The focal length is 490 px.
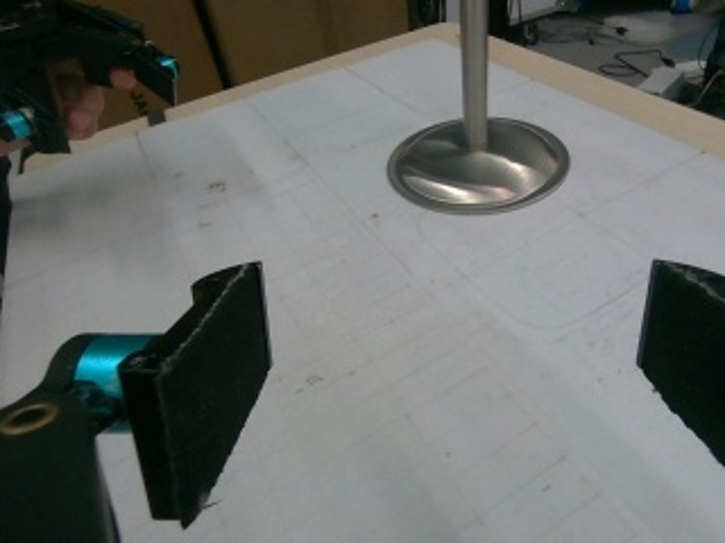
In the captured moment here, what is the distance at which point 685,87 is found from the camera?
1.53 metres

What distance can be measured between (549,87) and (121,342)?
1.704 ft

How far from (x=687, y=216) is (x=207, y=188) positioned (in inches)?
14.61

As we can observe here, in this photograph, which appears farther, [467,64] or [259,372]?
[467,64]

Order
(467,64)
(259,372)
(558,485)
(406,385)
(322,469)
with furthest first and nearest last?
(467,64), (406,385), (322,469), (558,485), (259,372)

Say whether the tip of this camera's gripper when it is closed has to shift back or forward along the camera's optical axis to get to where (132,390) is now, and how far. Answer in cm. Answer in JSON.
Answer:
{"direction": "back", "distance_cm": 4.5}

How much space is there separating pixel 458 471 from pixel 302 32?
1899 mm

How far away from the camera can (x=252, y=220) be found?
0.39m

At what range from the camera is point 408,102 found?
0.50 metres

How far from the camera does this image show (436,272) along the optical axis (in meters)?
0.31

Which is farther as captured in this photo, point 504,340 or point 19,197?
point 19,197

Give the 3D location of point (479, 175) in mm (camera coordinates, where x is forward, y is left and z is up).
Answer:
(370, -89, 73)

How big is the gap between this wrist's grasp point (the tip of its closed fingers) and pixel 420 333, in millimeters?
165

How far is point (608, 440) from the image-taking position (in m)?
0.21

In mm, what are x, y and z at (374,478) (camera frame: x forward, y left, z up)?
(216, -6, -91)

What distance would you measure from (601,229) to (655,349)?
236 mm

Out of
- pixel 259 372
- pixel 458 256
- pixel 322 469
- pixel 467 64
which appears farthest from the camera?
pixel 467 64

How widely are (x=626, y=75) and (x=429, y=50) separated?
5.501 ft

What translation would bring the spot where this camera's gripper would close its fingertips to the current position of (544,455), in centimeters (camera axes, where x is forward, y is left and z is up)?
(9.8, -6.2, -7.4)

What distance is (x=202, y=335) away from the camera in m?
0.08

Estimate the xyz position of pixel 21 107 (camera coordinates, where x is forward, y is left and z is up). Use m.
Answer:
(0.303, 0.198, 0.096)

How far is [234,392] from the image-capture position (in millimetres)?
87

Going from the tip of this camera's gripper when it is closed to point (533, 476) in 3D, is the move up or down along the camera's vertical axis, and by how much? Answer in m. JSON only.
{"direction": "down", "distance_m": 0.081}

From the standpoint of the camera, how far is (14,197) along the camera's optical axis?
0.48m

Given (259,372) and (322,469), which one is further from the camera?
(322,469)

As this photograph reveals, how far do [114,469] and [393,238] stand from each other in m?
0.21

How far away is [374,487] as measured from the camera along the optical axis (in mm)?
213
